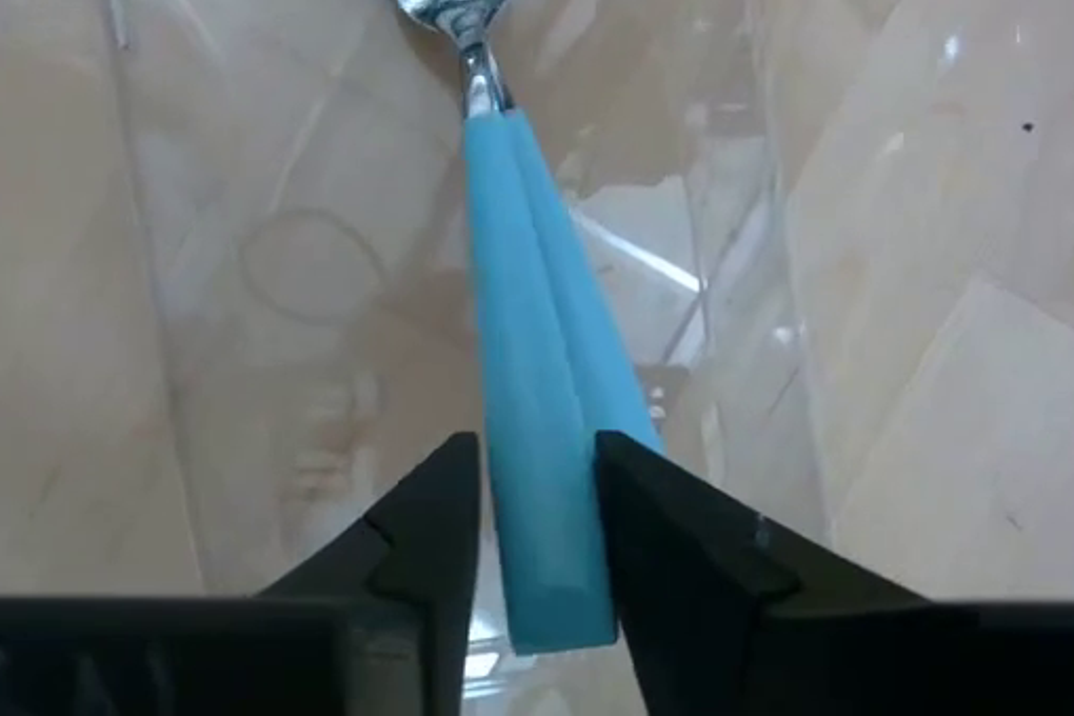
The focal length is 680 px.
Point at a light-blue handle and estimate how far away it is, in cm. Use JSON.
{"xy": [546, 516], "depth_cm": 9.0}
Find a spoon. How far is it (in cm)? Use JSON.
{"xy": [561, 382], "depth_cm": 10.2}
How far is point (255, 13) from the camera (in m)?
0.158
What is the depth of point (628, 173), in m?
0.159
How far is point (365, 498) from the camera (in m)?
0.160
